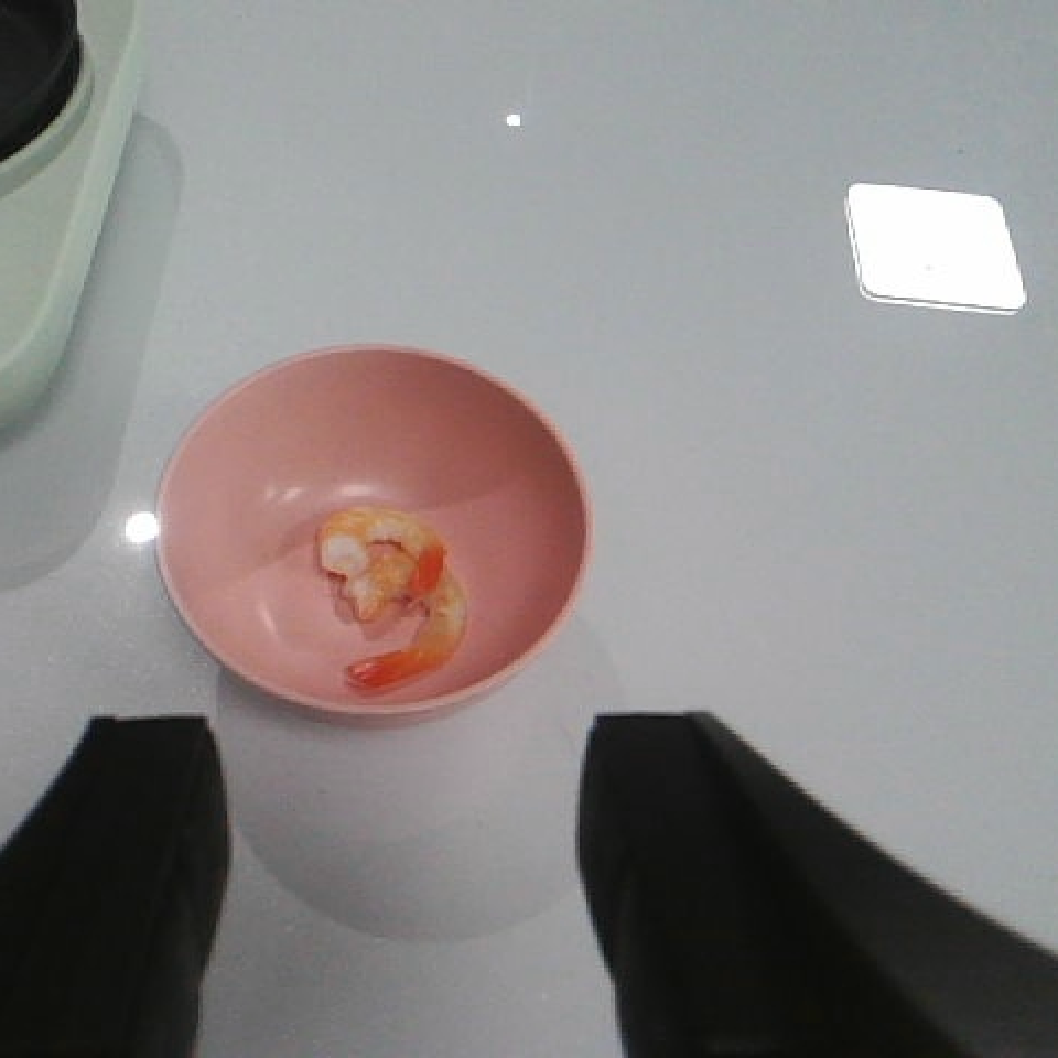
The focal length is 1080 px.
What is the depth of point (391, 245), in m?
0.482
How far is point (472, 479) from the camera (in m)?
0.376
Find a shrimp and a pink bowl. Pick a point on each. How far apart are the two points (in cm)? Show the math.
Shrimp: at (435, 644), depth ≈ 35.3 cm
Pink bowl: at (327, 430), depth ≈ 37.9 cm
Difference across the image ≈ 8.0 cm
Depth difference = 37.9 − 35.3 = 2.6 cm
Distance = √(difference across the image² + depth difference²) = √(8.0² + 2.6²) = 8.4 cm
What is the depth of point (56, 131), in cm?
42.3
